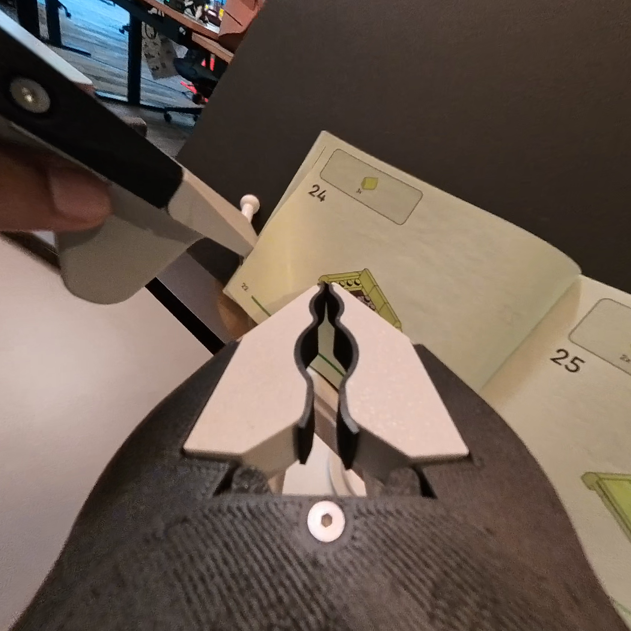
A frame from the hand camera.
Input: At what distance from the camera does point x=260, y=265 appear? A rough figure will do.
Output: 16 centimeters
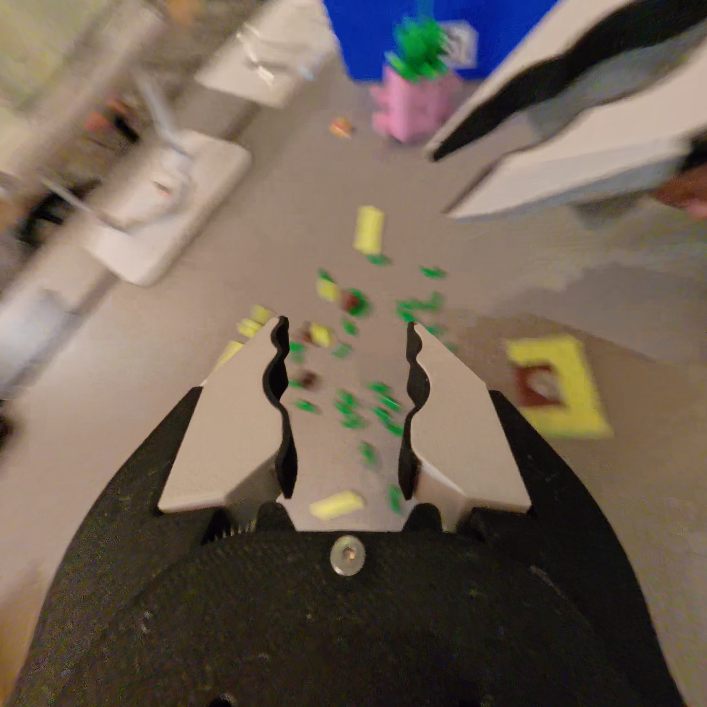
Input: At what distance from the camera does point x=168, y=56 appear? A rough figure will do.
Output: 230 centimeters
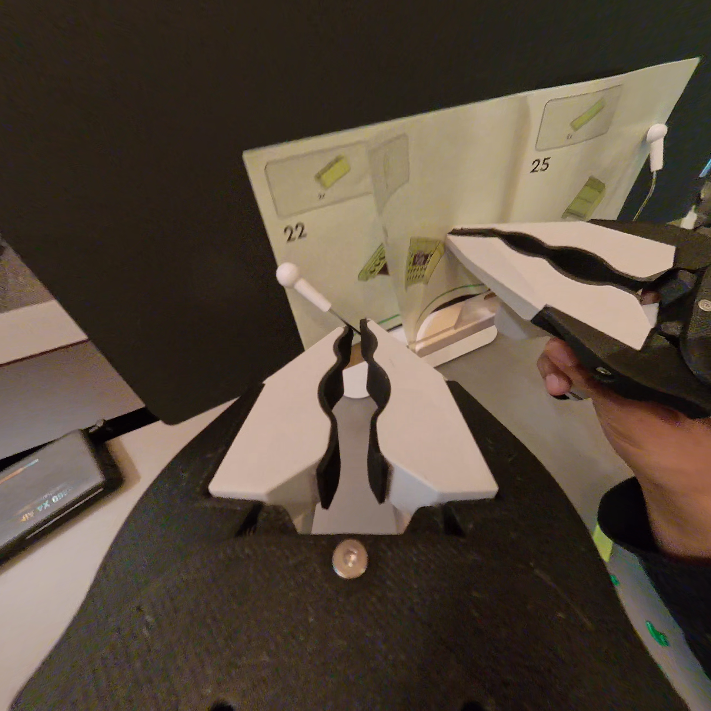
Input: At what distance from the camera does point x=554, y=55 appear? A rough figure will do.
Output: 13 centimeters
